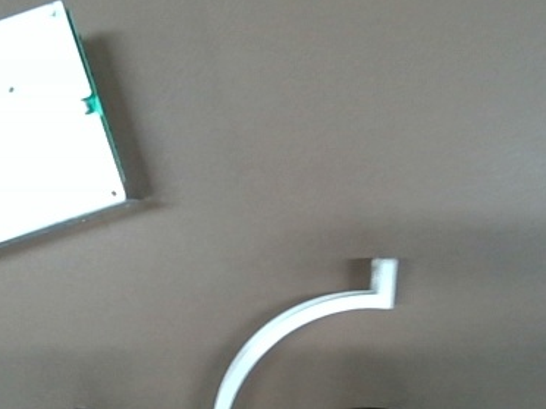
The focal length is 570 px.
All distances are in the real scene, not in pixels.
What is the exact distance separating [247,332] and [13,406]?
0.141 m

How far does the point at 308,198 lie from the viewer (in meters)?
0.312

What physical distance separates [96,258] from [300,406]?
0.140 metres

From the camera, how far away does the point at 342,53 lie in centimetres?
31.3

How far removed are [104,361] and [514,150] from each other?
0.252 m

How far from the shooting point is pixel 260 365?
0.311 metres

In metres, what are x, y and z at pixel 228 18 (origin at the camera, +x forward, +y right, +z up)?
(0.312, -0.024, 0.099)

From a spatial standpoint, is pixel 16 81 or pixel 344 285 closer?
pixel 16 81

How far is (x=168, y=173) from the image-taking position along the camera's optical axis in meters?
0.310

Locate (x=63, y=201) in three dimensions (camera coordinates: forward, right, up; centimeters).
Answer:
(27.0, -10.1, 0.1)

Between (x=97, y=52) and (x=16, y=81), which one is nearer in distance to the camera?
(x=16, y=81)

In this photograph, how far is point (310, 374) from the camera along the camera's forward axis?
0.311m

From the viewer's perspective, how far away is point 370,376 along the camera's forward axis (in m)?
0.312

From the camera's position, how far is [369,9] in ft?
1.027

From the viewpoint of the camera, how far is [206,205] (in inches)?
12.22

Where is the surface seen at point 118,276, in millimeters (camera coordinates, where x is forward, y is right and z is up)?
(309, -86, -40)

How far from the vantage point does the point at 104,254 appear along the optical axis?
0.309m

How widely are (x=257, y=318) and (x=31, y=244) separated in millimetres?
132

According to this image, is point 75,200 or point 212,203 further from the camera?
point 212,203

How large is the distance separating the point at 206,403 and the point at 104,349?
0.065 m

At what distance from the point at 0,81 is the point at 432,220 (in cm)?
23.0
